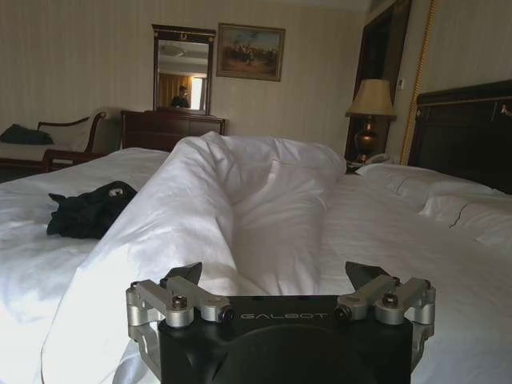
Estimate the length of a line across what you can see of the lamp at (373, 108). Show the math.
True size ~ 57.7 cm
Edges: (355, 145), (387, 81)
Size in the image = sqrt((387 - 355)**2 + (145 - 81)**2) = 72 px
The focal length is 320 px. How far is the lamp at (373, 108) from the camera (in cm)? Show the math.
Depth = focal length * true size / size in the image = 320 * 57.7 / 72 = 256.4 cm
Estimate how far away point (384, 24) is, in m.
3.240
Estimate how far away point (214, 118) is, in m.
3.650
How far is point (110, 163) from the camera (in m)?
1.538
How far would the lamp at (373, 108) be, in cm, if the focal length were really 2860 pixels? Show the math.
Depth = focal length * true size / size in the image = 2860 * 57.7 / 72 = 2292.0 cm
